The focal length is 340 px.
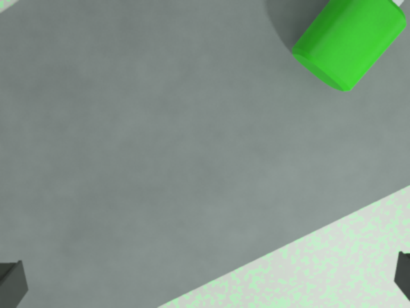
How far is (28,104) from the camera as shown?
217 millimetres

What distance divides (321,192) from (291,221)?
30mm

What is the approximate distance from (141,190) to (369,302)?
196 mm

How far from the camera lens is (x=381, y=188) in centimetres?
23.7

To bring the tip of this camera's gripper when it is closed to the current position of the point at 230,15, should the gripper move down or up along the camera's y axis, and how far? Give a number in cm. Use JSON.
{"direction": "up", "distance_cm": 11.1}

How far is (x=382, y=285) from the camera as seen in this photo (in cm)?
26.2

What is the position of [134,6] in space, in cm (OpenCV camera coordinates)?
(-4.1, -8.6, 20.0)

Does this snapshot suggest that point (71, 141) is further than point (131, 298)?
No

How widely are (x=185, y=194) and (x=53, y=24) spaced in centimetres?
13.3

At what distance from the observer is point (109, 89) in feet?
0.70

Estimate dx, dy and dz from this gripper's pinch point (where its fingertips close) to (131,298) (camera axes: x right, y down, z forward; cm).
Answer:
(-5.8, 8.1, 17.5)

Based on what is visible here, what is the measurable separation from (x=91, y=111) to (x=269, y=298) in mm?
190

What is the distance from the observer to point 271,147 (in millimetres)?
227

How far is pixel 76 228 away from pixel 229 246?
0.11 metres

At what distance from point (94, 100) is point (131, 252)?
0.11 m

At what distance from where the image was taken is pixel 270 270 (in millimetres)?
257

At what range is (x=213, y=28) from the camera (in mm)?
204

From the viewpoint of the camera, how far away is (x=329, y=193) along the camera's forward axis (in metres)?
0.24

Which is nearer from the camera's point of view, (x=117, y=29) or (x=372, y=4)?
(x=372, y=4)

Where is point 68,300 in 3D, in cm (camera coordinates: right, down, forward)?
(-10.5, 11.2, 26.3)

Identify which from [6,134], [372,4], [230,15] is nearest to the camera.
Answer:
[372,4]

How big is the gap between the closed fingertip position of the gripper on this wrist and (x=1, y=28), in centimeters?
19.7

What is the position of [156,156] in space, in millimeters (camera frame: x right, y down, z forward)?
(-32, 1, 228)

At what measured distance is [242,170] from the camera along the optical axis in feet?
0.76

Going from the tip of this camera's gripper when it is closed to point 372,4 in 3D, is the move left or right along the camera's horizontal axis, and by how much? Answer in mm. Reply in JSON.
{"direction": "right", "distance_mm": 79}

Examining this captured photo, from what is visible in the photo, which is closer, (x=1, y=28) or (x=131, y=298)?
(x=1, y=28)

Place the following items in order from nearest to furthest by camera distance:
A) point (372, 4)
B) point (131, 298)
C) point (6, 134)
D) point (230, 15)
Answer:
point (372, 4) → point (230, 15) → point (6, 134) → point (131, 298)
